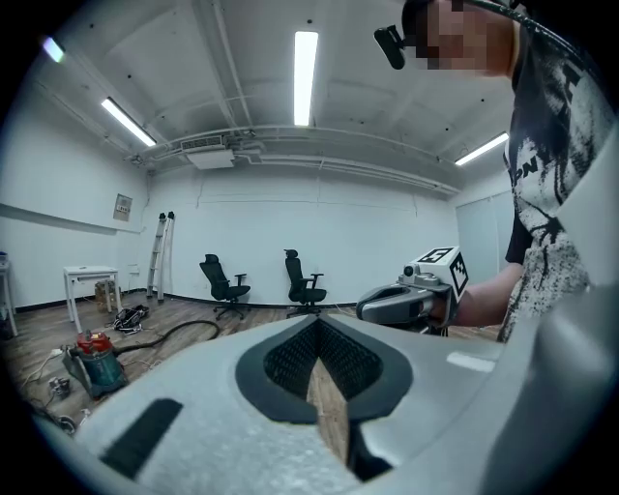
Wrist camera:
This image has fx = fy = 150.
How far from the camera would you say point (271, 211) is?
2778 millimetres
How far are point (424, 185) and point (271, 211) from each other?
3494 millimetres
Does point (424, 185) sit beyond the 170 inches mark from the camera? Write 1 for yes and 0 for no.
0
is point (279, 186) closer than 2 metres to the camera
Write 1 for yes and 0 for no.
0
